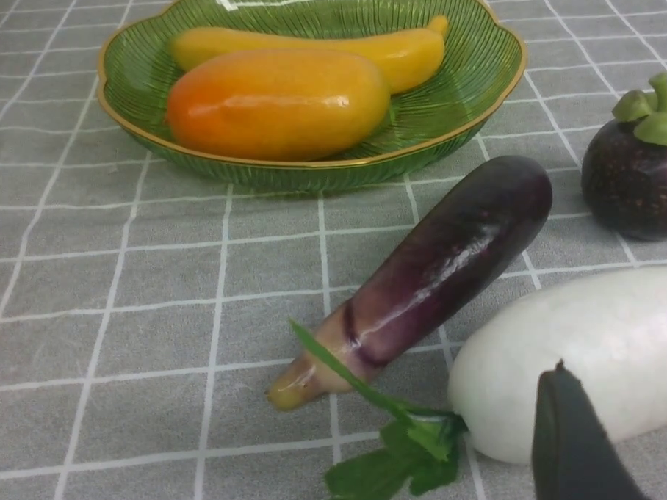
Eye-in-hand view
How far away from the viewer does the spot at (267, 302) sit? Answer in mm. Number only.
303
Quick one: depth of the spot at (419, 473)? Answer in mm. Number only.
215
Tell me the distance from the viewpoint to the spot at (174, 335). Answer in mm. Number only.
293
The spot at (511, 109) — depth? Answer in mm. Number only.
415
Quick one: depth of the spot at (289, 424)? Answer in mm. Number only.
255
